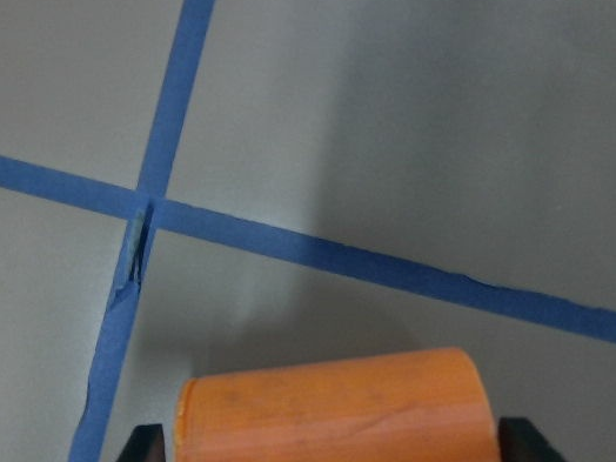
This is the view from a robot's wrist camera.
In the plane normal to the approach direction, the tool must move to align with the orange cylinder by 1 millimeter right and 14 millimeters up.
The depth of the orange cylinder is 139 millimeters.
